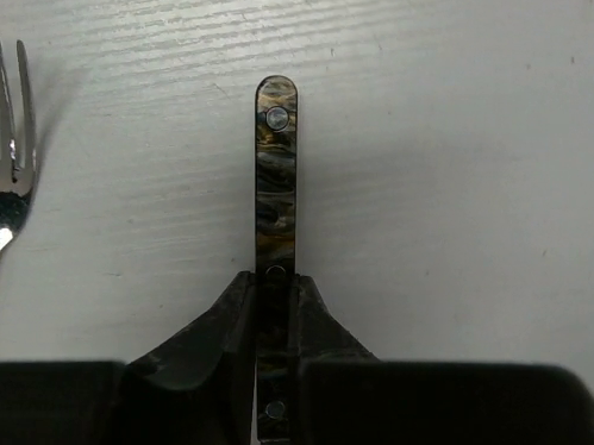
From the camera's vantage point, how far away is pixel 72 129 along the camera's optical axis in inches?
5.55

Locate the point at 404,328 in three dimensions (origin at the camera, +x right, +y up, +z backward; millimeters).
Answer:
(37, -37, -161)

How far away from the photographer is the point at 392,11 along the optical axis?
0.138 meters

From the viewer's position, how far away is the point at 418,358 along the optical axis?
6.46 inches

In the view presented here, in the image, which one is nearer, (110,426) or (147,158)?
(110,426)

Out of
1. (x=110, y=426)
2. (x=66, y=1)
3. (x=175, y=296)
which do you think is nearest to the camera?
(x=110, y=426)

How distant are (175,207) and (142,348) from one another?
0.051 meters

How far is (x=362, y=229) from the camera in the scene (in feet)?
0.501

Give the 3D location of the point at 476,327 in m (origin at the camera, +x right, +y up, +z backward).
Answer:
(0.063, -0.037, -0.163)

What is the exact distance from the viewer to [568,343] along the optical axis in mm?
166

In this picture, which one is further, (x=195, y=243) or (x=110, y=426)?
(x=195, y=243)

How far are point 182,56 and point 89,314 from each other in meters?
0.089

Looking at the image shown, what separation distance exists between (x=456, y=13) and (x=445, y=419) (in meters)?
0.137

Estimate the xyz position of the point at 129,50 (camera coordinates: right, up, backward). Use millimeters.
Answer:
(-49, 50, -137)

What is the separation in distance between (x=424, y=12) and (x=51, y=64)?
111 millimetres

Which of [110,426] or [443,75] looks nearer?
[110,426]

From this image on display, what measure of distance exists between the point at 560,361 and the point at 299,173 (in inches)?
4.60

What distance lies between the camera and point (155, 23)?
0.445ft

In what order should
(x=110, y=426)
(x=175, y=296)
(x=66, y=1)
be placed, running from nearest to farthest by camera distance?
(x=110, y=426), (x=66, y=1), (x=175, y=296)

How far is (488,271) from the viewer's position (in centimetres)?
15.8

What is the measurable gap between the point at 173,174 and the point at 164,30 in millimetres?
42

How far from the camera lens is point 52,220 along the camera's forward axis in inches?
5.78

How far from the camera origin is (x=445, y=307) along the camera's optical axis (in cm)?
16.0
